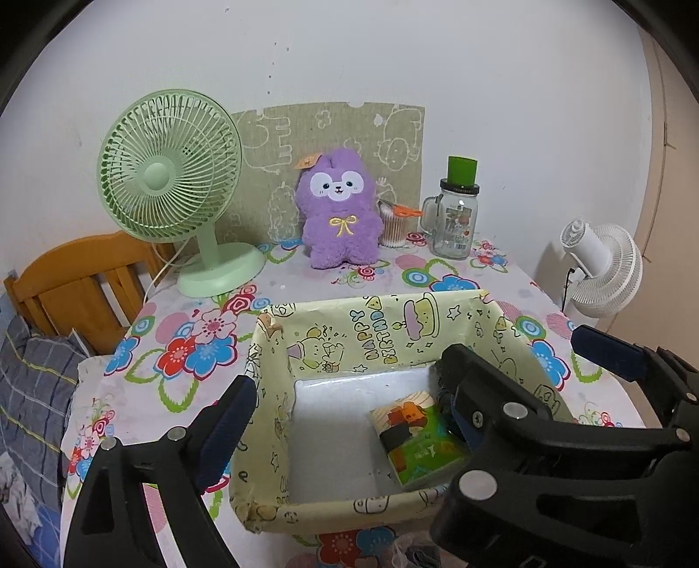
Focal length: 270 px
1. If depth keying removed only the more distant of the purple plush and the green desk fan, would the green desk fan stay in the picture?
yes
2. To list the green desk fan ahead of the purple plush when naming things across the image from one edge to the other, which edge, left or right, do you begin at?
left
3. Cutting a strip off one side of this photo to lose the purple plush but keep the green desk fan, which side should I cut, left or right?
right
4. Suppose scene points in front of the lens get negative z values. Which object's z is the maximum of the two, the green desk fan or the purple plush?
the green desk fan
